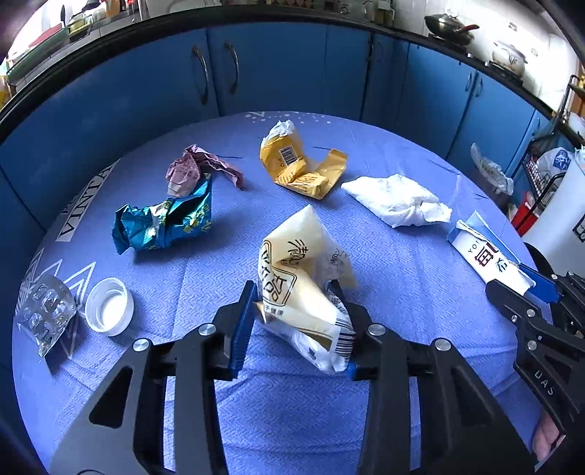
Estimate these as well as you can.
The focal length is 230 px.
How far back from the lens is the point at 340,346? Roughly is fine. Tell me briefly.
About 7 cm.
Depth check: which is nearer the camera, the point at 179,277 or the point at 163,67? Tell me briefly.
That's the point at 179,277.
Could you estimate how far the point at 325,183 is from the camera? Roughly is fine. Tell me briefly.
Close to 18 cm.
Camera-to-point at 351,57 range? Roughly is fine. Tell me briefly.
Close to 59 cm.
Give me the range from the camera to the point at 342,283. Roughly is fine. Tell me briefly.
13 cm, roughly.
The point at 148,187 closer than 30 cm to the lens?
Yes
